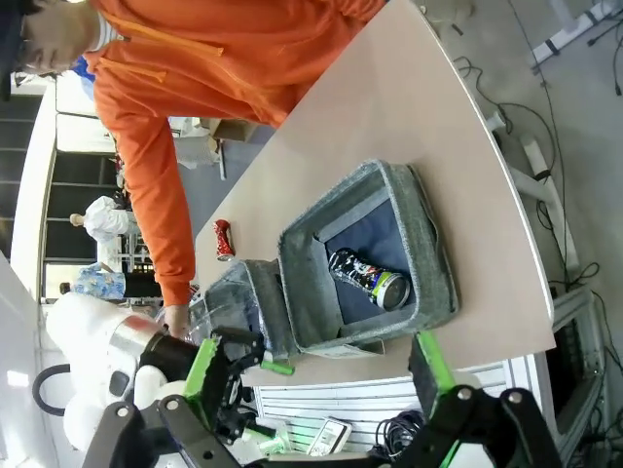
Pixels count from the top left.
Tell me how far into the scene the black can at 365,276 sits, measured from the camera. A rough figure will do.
50 centimeters.
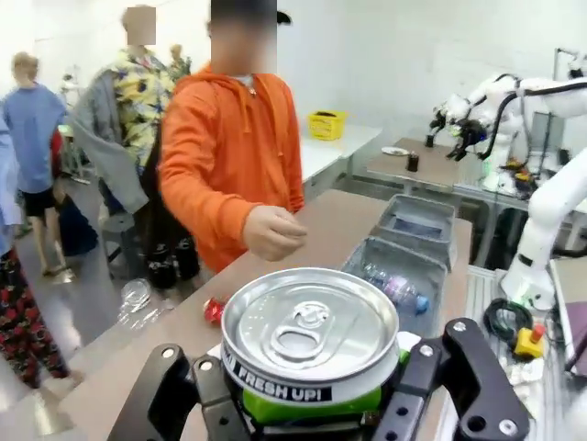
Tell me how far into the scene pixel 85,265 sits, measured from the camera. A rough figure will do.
236 centimeters.
